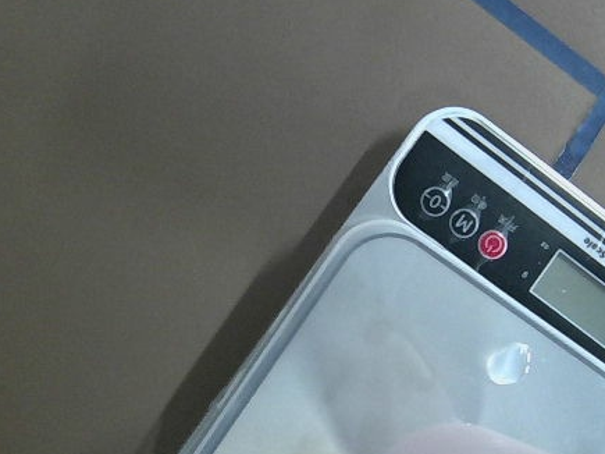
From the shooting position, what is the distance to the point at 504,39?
278 millimetres

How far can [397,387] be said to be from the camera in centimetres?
24.0

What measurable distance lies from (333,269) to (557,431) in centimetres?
10.7

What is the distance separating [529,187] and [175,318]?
0.503 feet

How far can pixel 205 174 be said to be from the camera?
0.885 feet

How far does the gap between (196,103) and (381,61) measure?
0.259 feet

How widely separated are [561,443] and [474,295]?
6.7 cm

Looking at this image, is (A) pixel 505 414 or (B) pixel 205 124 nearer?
(A) pixel 505 414

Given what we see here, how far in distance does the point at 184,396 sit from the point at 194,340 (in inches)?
0.93

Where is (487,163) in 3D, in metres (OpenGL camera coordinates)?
(0.073, 0.025, -0.256)

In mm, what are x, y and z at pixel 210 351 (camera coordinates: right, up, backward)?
(-38, -52, -270)

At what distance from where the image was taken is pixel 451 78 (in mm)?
276

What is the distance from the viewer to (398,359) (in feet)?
0.786

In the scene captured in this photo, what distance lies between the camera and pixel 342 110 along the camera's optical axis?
27.3cm

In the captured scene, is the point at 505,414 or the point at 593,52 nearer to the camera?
the point at 505,414

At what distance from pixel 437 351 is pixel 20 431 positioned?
0.172 metres

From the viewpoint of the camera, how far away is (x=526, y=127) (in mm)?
278

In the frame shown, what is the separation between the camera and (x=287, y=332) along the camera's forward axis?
236 millimetres

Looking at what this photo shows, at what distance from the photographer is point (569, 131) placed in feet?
0.917

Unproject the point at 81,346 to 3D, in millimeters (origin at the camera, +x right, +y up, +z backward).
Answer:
(-90, -49, -266)
